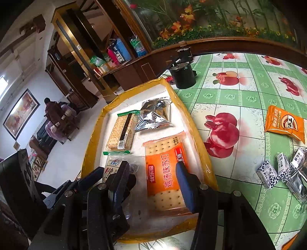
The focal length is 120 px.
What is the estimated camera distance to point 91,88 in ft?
11.308

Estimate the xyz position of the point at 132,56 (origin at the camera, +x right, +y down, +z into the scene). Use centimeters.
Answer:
(-24.6, -95.7, 125.4)

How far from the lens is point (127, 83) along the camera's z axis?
148.7 centimetres

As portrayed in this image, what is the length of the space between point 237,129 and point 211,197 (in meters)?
0.135

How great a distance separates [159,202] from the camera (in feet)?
0.384

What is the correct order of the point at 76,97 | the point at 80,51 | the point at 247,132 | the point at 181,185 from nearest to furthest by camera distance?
1. the point at 181,185
2. the point at 247,132
3. the point at 80,51
4. the point at 76,97

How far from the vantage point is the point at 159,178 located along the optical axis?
5.35 inches

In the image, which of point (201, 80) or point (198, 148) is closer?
point (198, 148)

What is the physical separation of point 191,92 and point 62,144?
369.8 cm

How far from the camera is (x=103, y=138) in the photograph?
0.877ft

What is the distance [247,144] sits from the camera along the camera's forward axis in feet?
0.413

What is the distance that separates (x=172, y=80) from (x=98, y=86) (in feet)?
6.846

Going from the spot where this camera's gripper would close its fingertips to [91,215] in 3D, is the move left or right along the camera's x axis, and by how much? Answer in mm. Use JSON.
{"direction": "left", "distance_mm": 34}

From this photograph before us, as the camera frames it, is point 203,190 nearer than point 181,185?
Yes

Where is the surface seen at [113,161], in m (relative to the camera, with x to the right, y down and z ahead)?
(-0.058, 0.044, 0.171)

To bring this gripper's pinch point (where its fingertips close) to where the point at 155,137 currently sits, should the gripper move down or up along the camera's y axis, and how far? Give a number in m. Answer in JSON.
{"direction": "up", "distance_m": 0.028}

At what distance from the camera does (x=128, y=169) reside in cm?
11.2

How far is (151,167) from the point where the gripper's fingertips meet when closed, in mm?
24

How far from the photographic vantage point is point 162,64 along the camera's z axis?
118.8cm

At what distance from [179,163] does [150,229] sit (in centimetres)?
9.5

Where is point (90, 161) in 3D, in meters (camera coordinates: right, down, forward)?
(-0.119, 0.056, 0.203)

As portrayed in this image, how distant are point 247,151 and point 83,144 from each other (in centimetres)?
242.5

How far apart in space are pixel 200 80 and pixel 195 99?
0.293 ft

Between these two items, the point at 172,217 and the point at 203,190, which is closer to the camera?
the point at 203,190

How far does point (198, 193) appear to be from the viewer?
72 millimetres

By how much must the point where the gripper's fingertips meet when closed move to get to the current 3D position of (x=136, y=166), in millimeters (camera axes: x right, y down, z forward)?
(-23, 13, 38)

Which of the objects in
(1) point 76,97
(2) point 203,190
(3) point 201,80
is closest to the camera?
(2) point 203,190
